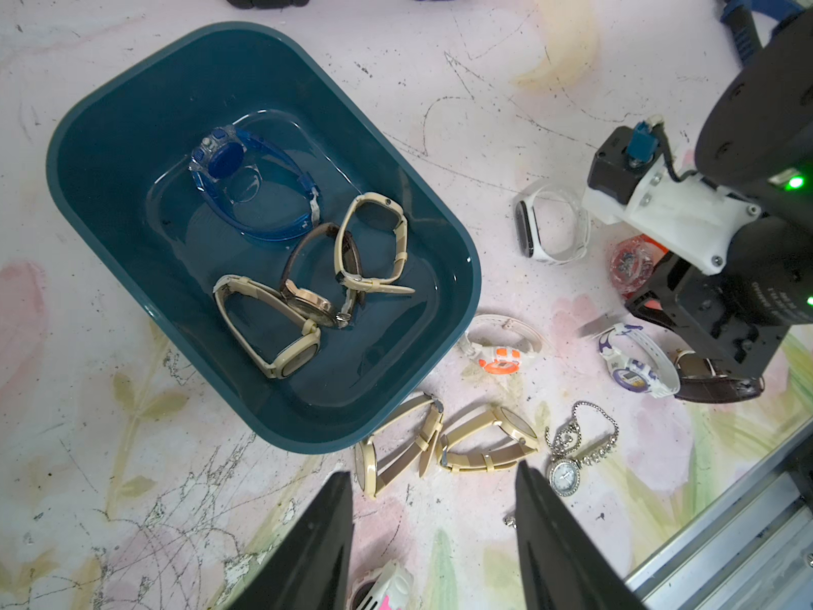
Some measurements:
### Would nudging the camera rightward bring the dark teal storage box located at [233, 72] closer to the middle of the view?
No.

### Would the blue watch located at [216, 157] have to move rightward in the image to sit directly above or below the cream watch located at [494, 460]?
Yes.

### Hand placement for shoving the blue watch located at [216, 157] toward the gripper: left or right side of it, from the camera's view?
Left.

### Suppose the picture is shown in a mirror. Does the dark teal storage box located at [233, 72] then appear on the right?
Yes.

### Which side of the beige-strapped watch located at [372, 479], left or right, should a spoon go if it must sit between the beige-strapped watch located at [372, 479] and the cream watch located at [494, 460] in the picture?
Right.

